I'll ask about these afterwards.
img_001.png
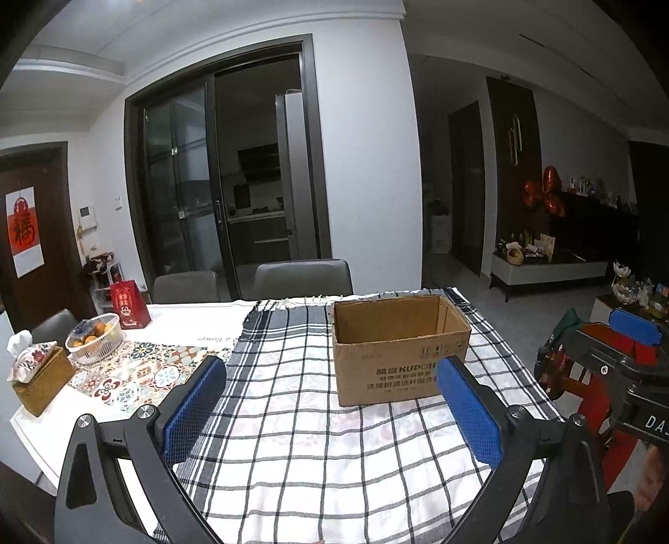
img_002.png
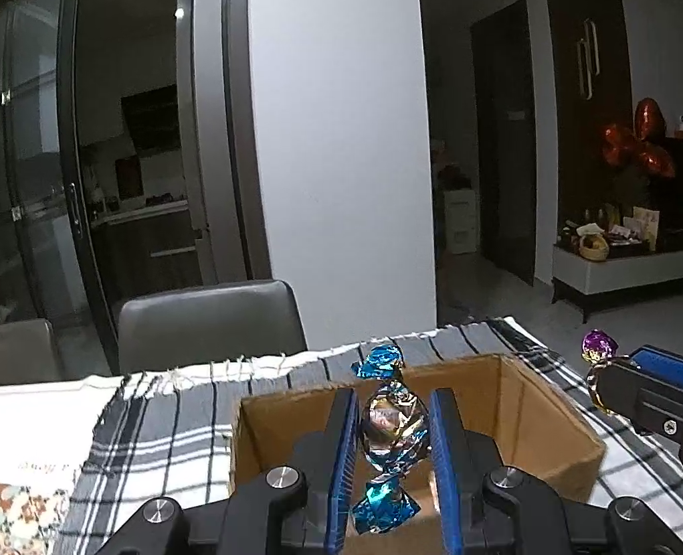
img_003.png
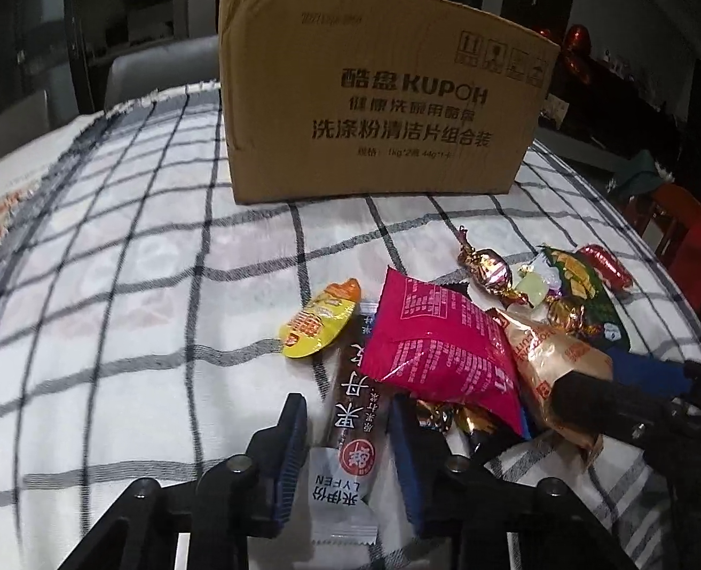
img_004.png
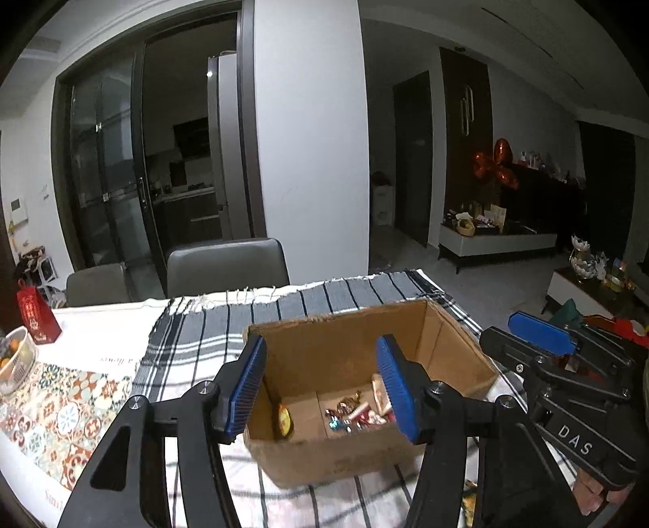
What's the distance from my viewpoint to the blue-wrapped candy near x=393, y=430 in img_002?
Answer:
Looks like 11.2 centimeters.
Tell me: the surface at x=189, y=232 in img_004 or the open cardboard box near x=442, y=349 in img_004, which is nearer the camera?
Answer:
The open cardboard box near x=442, y=349 in img_004 is the nearer one.
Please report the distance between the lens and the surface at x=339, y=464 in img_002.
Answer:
I'd say 8.5 centimeters.
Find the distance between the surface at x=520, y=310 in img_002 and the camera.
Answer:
Roughly 236.1 centimeters from the viewpoint.
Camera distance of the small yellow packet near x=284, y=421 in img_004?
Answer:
The depth is 29.5 centimeters.
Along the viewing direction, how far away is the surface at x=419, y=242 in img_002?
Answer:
Close to 146.8 centimeters.
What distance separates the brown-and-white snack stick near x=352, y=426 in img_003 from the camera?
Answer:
It's about 10.9 centimeters away.
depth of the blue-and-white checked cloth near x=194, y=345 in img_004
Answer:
Somewhere near 45.1 centimeters.
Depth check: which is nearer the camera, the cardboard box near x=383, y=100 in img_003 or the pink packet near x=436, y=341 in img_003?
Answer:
Pretty sure it's the pink packet.
